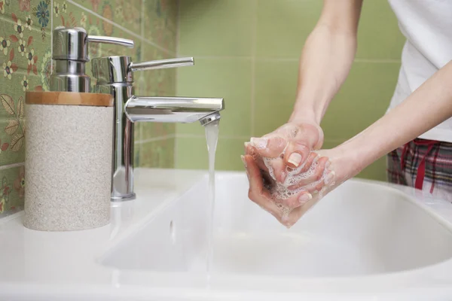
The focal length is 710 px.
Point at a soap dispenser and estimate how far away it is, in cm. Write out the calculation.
Location: (68, 141)
Opposite edges: (64, 230), (76, 28)
Apparent size = sqrt((76 - 64)^2 + (230 - 28)^2) = 202 px
True size: about 17.0 cm
Distance from the camera = focal length * true size / apparent size = 710 * 17.0 / 202 = 59.8 cm
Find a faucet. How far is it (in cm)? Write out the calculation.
Location: (142, 111)
Opposite edges: (112, 200), (162, 60)
Apparent size = sqrt((162 - 112)^2 + (200 - 60)^2) = 149 px
True size: about 15.0 cm
Distance from the camera = focal length * true size / apparent size = 710 * 15.0 / 149 = 71.5 cm
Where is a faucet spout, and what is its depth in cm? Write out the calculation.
Location: (172, 109)
Opposite edges: (125, 109), (224, 107)
Apparent size = sqrt((224 - 125)^2 + (109 - 107)^2) = 99 px
True size: about 9.8 cm
Distance from the camera = focal length * true size / apparent size = 710 * 9.8 / 99 = 70.3 cm
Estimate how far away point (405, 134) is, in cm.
67.1
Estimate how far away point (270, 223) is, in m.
0.944
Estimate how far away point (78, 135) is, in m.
0.595
